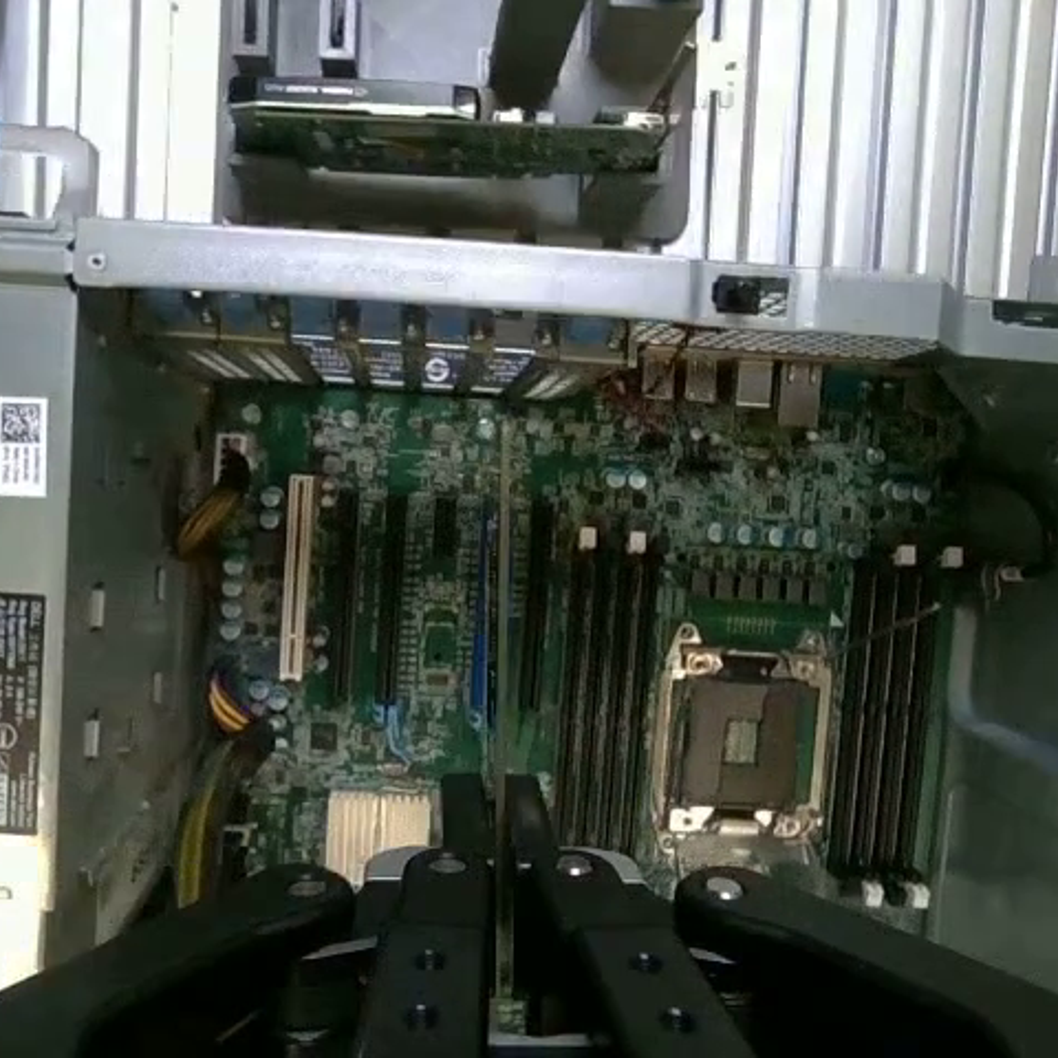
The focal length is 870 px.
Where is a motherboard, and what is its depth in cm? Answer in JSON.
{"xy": [618, 594], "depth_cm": 37.2}
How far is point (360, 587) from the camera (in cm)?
37.3
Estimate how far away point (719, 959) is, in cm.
9.8
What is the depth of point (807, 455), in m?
0.374
